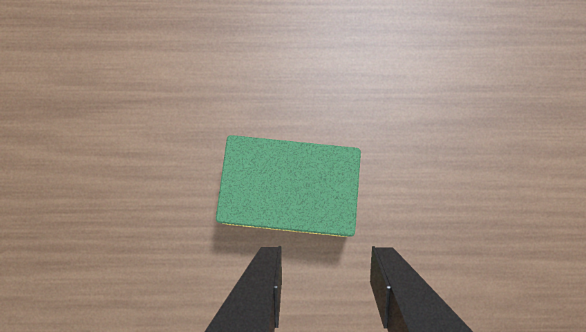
Question: How far would the fingers have to move in a straight line to touch the sponge?
Answer: 4.0 inches

Question: Please give the horizontal and the vertical move that line up the jaws with the spot at pixel (300,90).
Answer: 0.4 inches to the left / 1.9 inches up

Question: on the wrist cam picture how far up or down is the spot at pixel (582,119) from where the fingers aim
Answer: 1.2 inches up

Question: Would a move to the left bring the gripper in line with the spot at pixel (582,119)? (yes/no)
Answer: no

Question: Is the fingertip distance to the spot at pixel (575,256) shorter than 6 inches? (yes/no)
Answer: no

Question: Estimate how much forward motion is left before the fingertips draw even with the spot at pixel (582,119).
Answer: 6.2 inches

